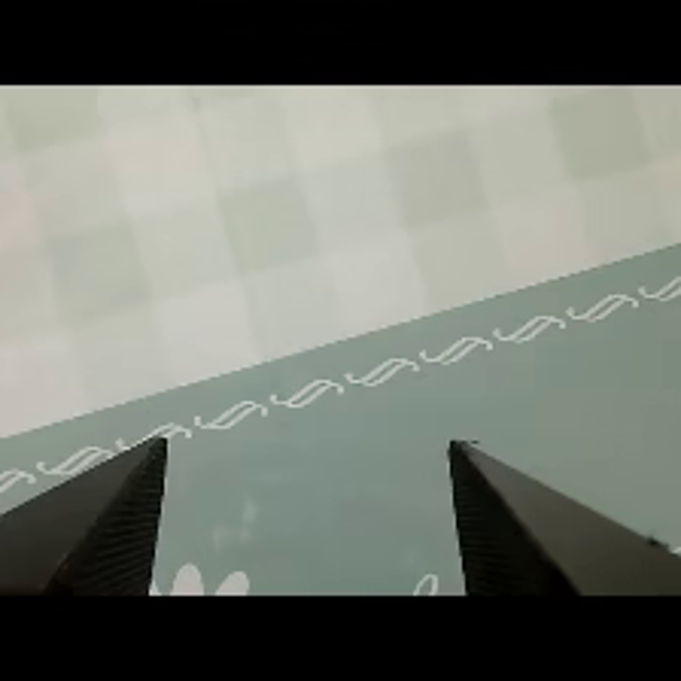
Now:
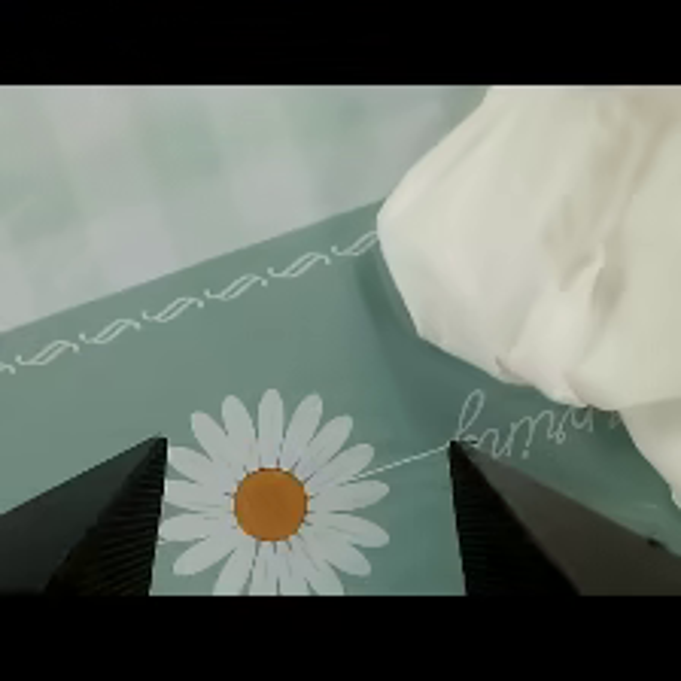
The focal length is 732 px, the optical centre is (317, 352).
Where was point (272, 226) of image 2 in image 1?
[200, 367]
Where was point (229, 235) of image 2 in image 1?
[148, 375]
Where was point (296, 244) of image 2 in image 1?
[227, 390]
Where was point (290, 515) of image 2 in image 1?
out of view
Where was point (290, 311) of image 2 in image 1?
[215, 469]
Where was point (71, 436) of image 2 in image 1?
out of view
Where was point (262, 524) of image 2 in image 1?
out of view
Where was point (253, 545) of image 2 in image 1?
out of view
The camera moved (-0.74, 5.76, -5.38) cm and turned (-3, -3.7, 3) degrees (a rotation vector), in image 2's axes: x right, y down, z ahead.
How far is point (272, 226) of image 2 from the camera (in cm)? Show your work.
In image 1: (200, 367)
Lens distortion: small
Corrected for the turn = (200, 367) rotated by (3, 3.7, -3) degrees = (248, 334)
Parallax in y = 334 - 226 = 108 px
Pixels from centre = 334 - 352 = -18 px
Depth = (focal length × move down - pixels from centre × move ahead) / parallax = (732 × 5.76 - (-18) × (-5.38)) / 108 = (4216.32 - 96.84) / 108 = 4119.48 / 108 = 38.1 cm
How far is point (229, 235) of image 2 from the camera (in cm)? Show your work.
In image 1: (148, 375)
Lens distortion: small
Corrected for the turn = (148, 375) rotated by (3, 3.7, -3) degrees = (198, 344)
Parallax in y = 344 - 235 = 109 px
Pixels from centre = 344 - 352 = -8 px
Depth = (focal length × move down - pixels from centre × move ahead) / parallax = (732 × 5.76 - (-8) × (-5.38)) / 109 = (4216.32 - 43.04) / 109 = 4173.28 / 109 = 38.3 cm
